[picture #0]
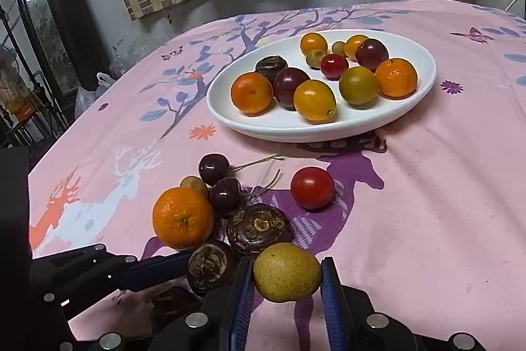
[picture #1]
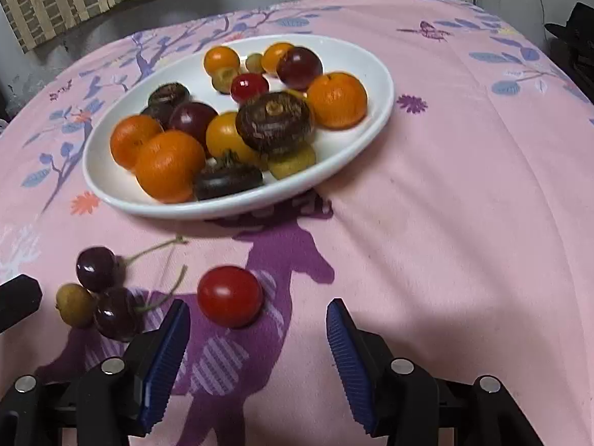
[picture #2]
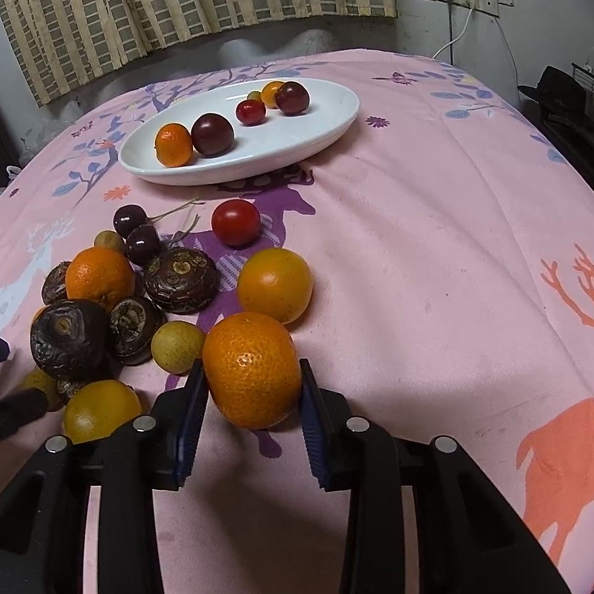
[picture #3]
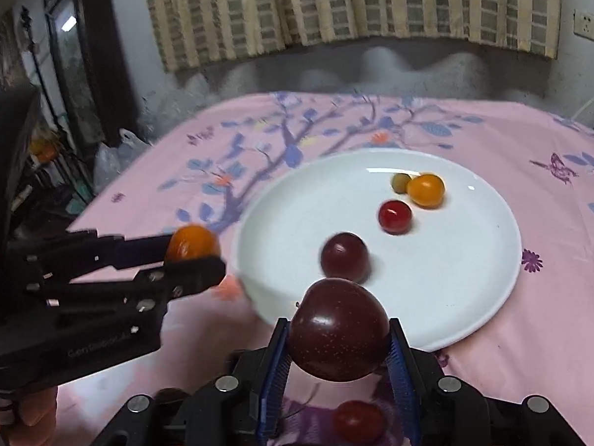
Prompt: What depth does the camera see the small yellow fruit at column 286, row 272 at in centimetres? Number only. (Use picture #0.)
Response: 10.7

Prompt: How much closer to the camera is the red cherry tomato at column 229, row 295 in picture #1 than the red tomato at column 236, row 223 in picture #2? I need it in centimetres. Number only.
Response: 4.4

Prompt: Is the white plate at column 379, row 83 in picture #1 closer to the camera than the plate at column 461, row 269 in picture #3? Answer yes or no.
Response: Yes

